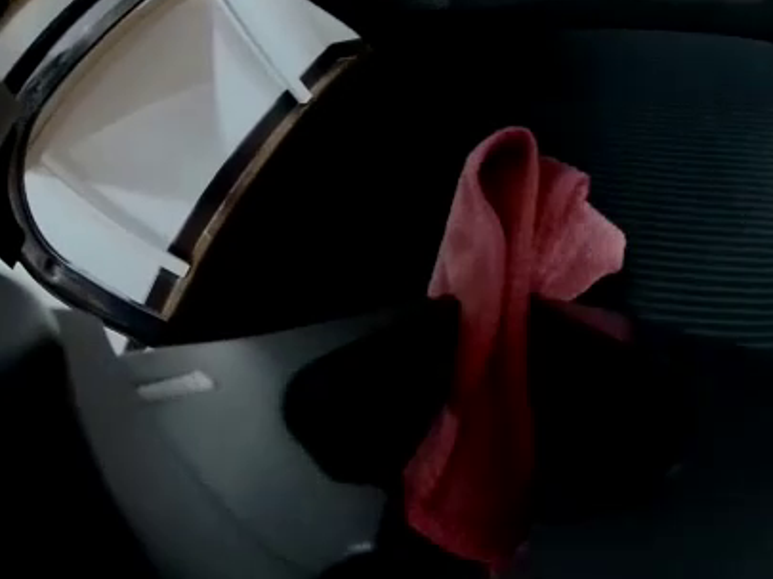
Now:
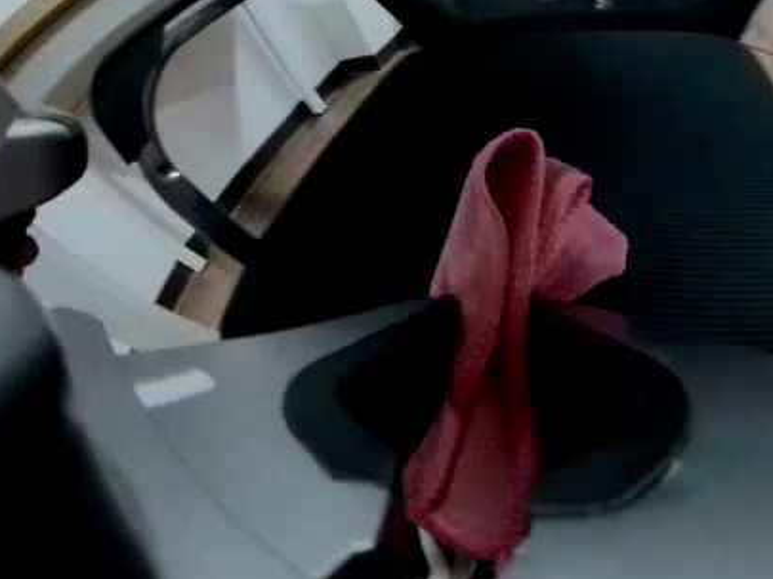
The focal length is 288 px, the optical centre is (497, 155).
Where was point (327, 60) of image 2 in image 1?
[313, 45]
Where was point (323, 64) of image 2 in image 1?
[309, 49]
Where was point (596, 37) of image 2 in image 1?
[614, 40]
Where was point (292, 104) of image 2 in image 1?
[276, 94]
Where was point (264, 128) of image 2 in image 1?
[247, 122]
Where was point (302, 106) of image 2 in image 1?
[287, 96]
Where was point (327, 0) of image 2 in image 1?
out of view
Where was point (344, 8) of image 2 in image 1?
out of view
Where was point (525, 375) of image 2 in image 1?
on the gripper
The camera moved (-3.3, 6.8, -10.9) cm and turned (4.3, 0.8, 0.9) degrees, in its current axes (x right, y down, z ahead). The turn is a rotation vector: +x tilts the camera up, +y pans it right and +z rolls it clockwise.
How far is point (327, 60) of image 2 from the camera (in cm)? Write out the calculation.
In image 1: (313, 45)
Lens distortion: too large to triangulate
Depth by eye ≈ 141.9 cm
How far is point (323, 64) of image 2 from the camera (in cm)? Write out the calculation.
In image 1: (309, 49)
Lens distortion: too large to triangulate
Depth by eye ≈ 140.6 cm
